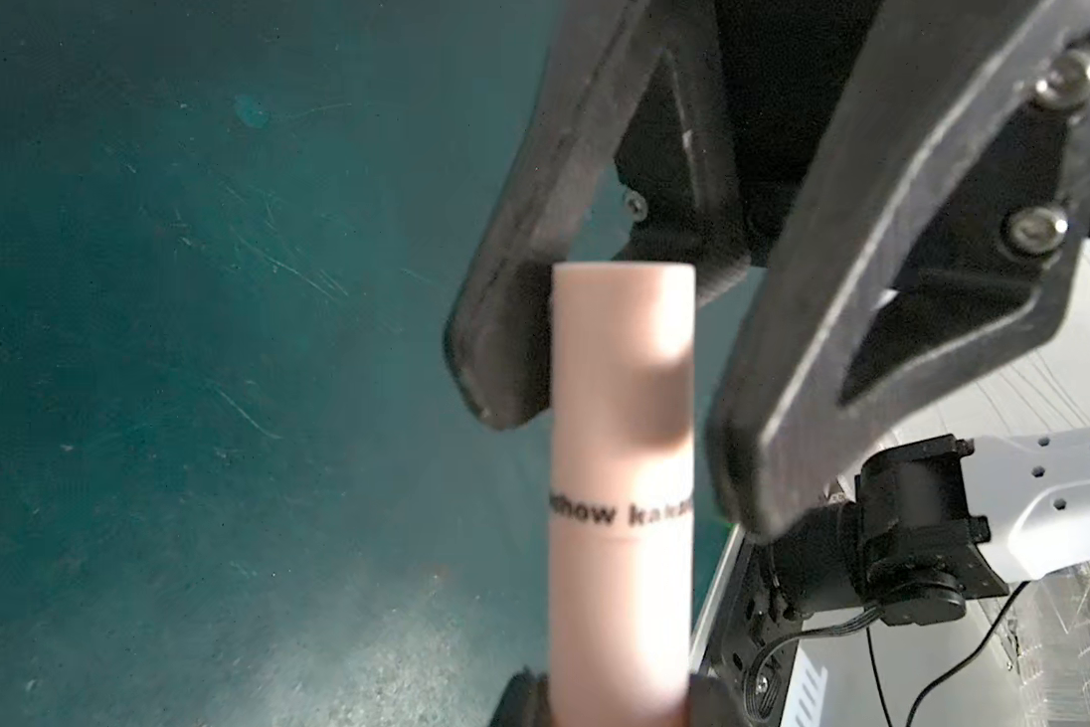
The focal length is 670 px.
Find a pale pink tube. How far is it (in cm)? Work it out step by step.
Position in the image: (622, 308)
Edges: (550, 606), (689, 608)
Apparent span = √((689 - 550)² + (608 - 606)²) = 139 px
Actual span ≈ 1.8 cm
Distance from the camera = focal length × actual span / apparent span = 670 × 1.8 / 139 = 8.7 cm
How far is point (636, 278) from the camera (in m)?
0.080
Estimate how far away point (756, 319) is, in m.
0.075
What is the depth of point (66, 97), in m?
0.230
